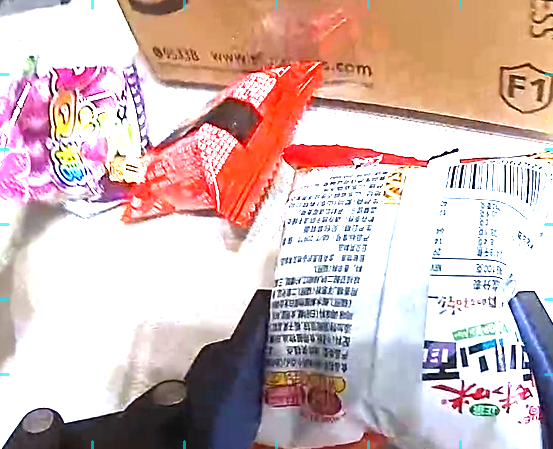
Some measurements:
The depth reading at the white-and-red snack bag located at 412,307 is 8.8 cm.
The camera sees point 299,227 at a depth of 11.4 cm.
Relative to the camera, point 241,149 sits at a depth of 13.5 cm.
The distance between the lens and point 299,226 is 11.4 cm.
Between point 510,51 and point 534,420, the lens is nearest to point 534,420.
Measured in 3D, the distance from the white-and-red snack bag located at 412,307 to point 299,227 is 3.7 cm.
